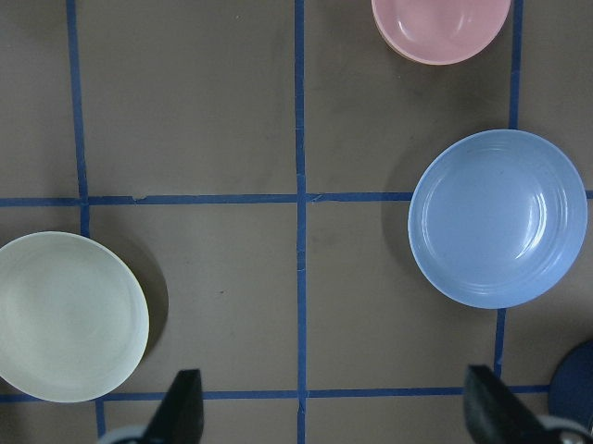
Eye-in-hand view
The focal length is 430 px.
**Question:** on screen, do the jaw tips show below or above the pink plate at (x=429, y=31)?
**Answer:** below

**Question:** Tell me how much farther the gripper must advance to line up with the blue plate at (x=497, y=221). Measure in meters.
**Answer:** ~0.340 meters

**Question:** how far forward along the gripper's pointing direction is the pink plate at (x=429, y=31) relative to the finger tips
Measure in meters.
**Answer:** ~0.328 meters

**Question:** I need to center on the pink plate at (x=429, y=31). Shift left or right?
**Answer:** right

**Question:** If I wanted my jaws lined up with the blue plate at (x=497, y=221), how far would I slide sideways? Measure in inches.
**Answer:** 8.5 inches to the right

